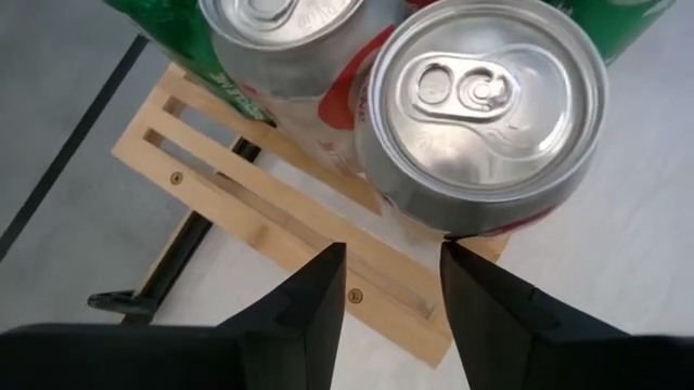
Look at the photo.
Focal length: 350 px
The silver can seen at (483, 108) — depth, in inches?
2.9
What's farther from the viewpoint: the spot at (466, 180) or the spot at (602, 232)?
spot at (602, 232)
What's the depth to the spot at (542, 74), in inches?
2.9
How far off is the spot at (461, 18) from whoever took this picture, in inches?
3.1
